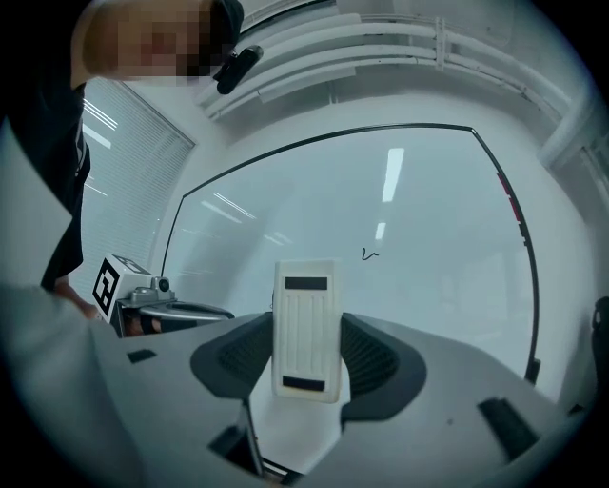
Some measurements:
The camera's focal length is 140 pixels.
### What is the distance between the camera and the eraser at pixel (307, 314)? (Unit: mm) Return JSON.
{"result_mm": 94}

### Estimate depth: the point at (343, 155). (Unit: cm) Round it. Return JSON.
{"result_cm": 32}

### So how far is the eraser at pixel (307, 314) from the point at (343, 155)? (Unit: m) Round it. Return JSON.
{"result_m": 0.36}

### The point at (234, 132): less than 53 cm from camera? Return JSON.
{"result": false}

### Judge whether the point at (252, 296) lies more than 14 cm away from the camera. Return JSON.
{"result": true}

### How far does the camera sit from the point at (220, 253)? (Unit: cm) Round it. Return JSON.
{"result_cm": 39}

